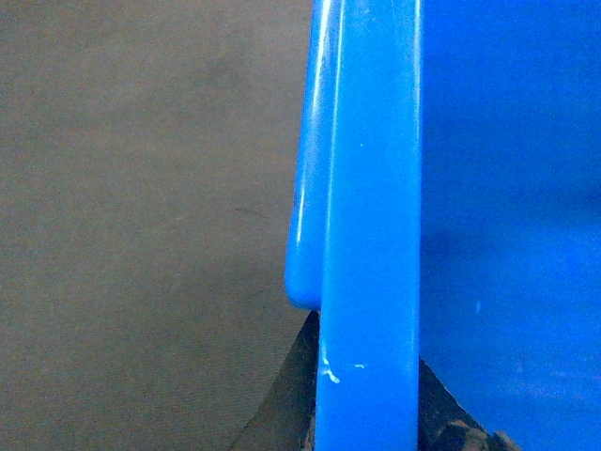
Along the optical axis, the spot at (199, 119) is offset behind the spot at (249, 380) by 18.3 cm.
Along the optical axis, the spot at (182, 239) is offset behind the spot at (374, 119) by 32.2 cm.
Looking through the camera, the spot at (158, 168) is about 44.8 cm away.
